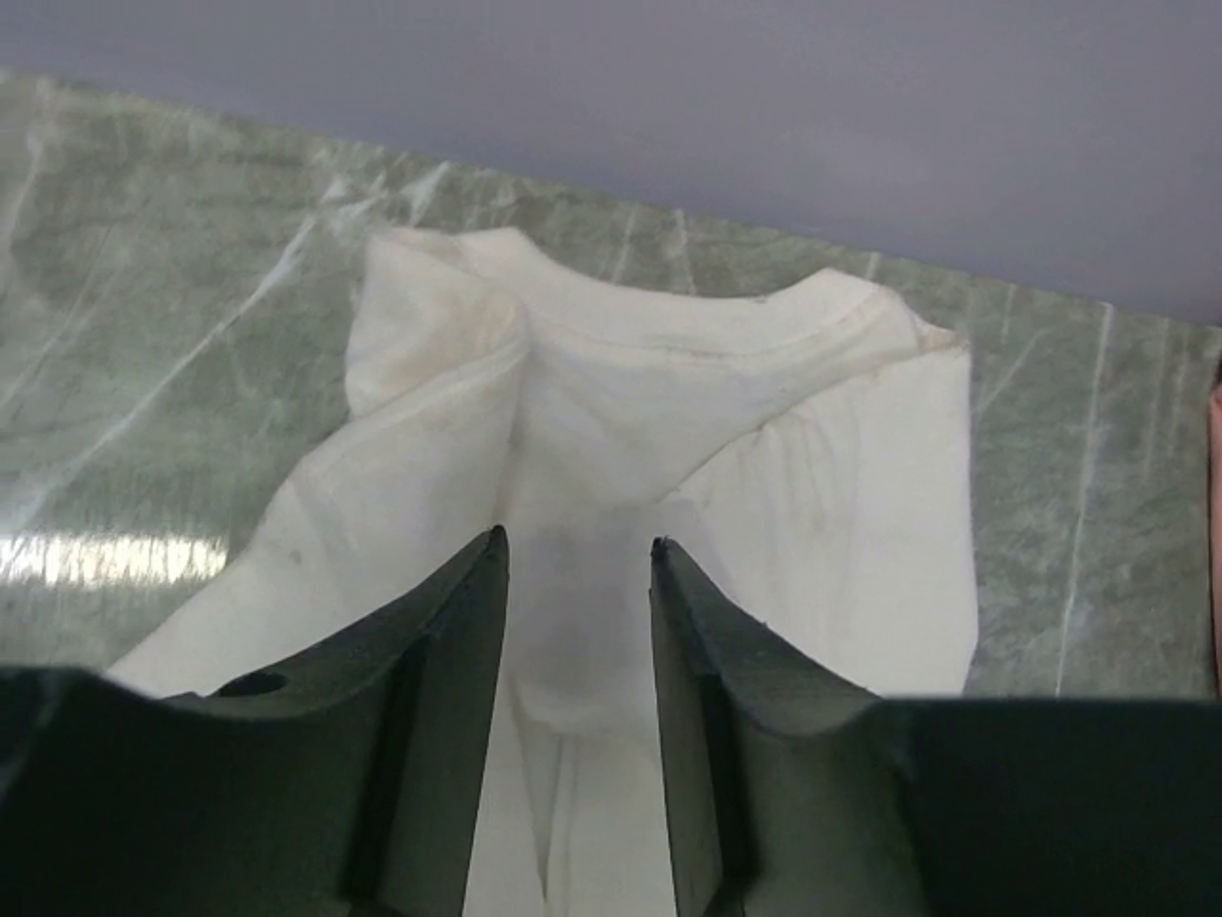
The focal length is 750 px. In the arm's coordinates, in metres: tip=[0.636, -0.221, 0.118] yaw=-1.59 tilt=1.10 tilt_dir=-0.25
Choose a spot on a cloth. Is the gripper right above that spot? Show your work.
Cloth: at (783, 430)
Where the gripper would land: (467, 564)
Error right in the image: about 0.110 m
Error up in the image: about 0.051 m
Image right, in the arm's axes = (cos(yaw), sin(yaw)) = (cos(-1.59), sin(-1.59)) = (-0.019, -1.000)
Image up, in the arm's axes = (-sin(yaw), cos(yaw)) = (1.000, -0.019)
Move = error right * image right + error up * image up = 0.110 * (-0.019, -1.000) + 0.051 * (1.000, -0.019) = (0.049, -0.111) m
New position = tip + move = (0.636, -0.221) + (0.049, -0.111) = (0.685, -0.332) m
Distance to move = sqrt(0.049^2 + (-0.111)^2) = 0.121 m
Lined up (within 0.02 m)? 0.121 >= 0.02, so no
